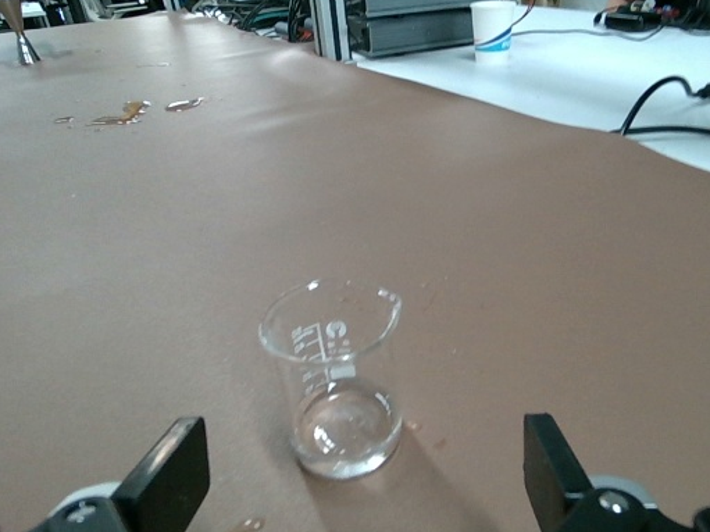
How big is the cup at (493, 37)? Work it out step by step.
Physical span ≈ 8.9 cm
Endpoints: (493, 0), (493, 63)
Apparent span = 63 − 0 = 63 px
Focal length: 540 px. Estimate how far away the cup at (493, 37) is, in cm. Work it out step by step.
Depth = focal length × physical span / apparent span = 540 × 8.9 / 63 = 76.3 cm
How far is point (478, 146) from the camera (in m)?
0.491
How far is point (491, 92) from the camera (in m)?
0.684
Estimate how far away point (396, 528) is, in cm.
18.0
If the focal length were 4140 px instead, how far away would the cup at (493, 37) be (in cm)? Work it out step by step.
Depth = focal length × physical span / apparent span = 4140 × 8.9 / 63 = 584.9 cm
